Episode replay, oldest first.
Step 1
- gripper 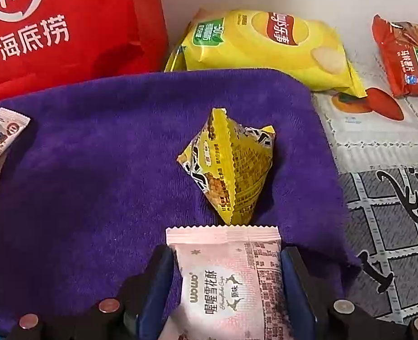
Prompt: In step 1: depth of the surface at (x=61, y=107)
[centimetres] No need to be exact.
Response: 23 centimetres.

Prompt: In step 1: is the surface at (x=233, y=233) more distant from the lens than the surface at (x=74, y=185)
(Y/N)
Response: N

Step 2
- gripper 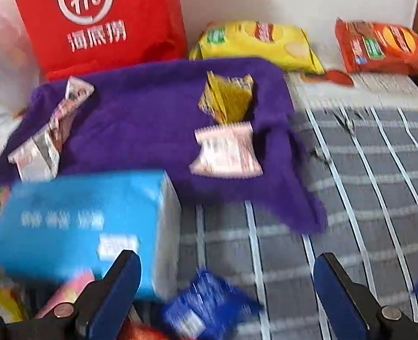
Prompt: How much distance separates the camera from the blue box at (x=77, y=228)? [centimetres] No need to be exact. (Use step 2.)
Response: It's about 17 centimetres away.

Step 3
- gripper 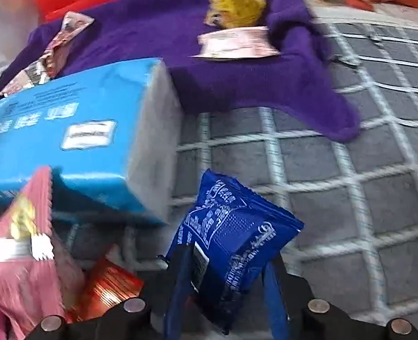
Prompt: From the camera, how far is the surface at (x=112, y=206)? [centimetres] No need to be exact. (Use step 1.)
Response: Depth: 18 centimetres.

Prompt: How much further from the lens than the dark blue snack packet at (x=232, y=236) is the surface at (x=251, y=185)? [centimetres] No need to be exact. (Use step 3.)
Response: The gap is 5 centimetres.

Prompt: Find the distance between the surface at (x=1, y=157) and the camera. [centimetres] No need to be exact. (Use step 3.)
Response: It's about 13 centimetres away.

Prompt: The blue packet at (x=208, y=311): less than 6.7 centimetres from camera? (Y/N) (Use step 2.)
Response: N

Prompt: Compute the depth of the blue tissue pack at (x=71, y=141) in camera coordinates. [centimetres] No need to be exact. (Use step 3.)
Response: I'd estimate 12 centimetres.

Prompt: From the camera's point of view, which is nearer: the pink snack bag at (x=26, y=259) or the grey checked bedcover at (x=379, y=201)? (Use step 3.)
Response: The pink snack bag is in front.

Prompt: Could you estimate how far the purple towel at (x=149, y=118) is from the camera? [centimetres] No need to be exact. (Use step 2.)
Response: Estimated at 33 centimetres.

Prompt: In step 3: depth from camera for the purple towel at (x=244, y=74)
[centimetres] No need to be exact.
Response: About 16 centimetres.

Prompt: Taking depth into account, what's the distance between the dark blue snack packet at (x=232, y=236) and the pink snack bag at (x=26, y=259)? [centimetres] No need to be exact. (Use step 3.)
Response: approx 9 centimetres

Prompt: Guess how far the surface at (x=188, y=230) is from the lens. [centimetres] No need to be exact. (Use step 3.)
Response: Estimated at 12 centimetres.

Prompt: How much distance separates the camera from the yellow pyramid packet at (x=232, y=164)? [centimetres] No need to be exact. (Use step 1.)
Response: About 13 centimetres from the camera.

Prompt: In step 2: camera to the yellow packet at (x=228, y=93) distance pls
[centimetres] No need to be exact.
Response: The yellow packet at (x=228, y=93) sits about 27 centimetres away.

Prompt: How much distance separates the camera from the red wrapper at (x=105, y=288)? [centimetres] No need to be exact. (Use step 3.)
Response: About 11 centimetres from the camera.

